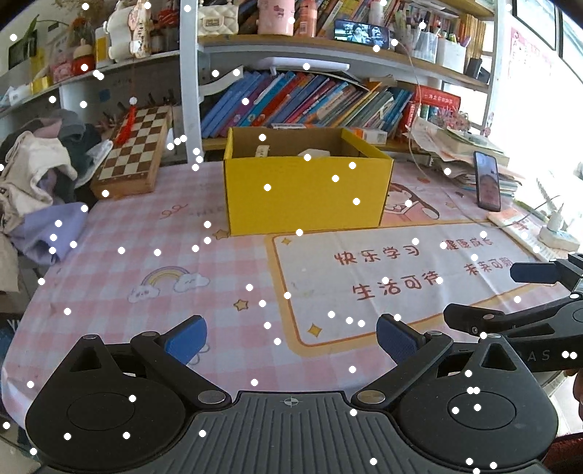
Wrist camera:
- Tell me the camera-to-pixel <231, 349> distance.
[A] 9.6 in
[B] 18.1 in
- [A] 9.6 in
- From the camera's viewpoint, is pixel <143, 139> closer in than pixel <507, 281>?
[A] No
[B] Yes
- [A] No
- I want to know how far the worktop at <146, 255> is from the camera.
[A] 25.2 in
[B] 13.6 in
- [B] 13.6 in
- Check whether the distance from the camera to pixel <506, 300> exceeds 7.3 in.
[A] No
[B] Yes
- [B] Yes
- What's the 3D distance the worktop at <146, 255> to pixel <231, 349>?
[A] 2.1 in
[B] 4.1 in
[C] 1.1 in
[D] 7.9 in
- [D] 7.9 in
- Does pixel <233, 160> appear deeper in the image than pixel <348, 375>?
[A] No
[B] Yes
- [B] Yes
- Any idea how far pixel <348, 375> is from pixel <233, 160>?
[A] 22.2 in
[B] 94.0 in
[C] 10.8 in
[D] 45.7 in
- [C] 10.8 in
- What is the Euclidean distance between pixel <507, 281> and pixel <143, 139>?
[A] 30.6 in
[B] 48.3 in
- [A] 30.6 in
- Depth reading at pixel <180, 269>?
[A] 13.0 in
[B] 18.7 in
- [A] 13.0 in
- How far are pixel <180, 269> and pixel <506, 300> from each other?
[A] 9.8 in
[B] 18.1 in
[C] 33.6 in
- [B] 18.1 in
